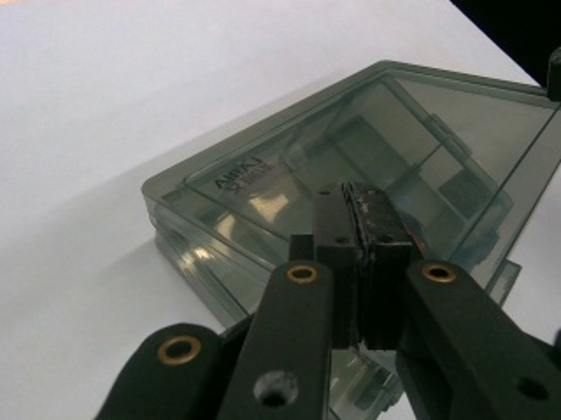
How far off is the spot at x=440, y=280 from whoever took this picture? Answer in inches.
2.8
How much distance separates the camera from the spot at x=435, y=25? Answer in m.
0.411
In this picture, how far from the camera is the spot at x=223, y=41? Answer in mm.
291
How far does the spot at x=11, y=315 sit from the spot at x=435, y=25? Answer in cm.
45.2
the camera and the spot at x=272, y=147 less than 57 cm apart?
Yes
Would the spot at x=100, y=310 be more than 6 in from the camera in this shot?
Yes
